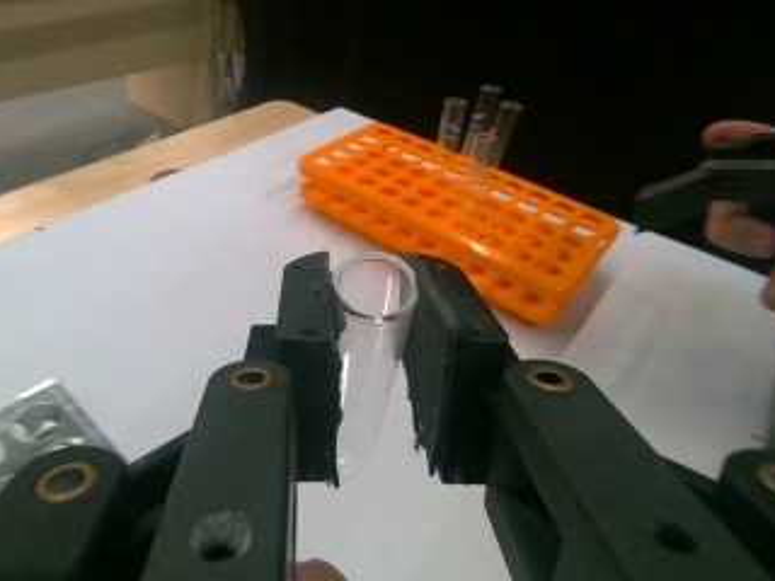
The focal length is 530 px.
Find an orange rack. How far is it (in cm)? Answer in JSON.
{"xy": [398, 187], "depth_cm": 42.0}
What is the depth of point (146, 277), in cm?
38.7
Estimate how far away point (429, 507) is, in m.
0.269
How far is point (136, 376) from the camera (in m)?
0.317
